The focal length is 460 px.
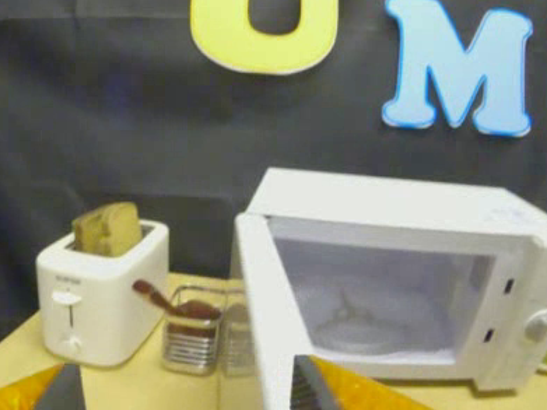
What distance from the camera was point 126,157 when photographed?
855mm

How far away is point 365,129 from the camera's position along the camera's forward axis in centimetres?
90.7

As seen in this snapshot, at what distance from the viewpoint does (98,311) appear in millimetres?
517

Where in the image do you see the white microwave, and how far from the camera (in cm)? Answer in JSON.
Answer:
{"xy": [411, 277], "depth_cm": 71.5}

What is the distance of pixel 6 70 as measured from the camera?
77.4 cm

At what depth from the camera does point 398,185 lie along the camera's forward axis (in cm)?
74.2

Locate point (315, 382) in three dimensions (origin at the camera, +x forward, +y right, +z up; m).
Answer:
(0.135, 0.016, -0.065)

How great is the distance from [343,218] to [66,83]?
0.649m

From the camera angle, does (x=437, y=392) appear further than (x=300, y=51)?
No

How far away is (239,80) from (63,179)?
1.417 ft

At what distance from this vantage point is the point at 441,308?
2.264 ft

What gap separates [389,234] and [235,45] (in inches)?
22.27

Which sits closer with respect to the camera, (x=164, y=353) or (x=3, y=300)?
(x=164, y=353)

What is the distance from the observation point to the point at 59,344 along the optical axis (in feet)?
1.758

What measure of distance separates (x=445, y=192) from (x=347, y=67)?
1.201ft

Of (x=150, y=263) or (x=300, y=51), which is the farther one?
(x=300, y=51)

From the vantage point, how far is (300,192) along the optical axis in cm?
63.6

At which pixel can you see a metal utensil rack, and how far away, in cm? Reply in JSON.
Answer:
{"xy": [189, 330], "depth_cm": 57.1}

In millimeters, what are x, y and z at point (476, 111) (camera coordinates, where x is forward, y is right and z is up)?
(915, 464, 225)

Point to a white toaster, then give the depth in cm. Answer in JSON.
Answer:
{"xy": [95, 291], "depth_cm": 50.9}
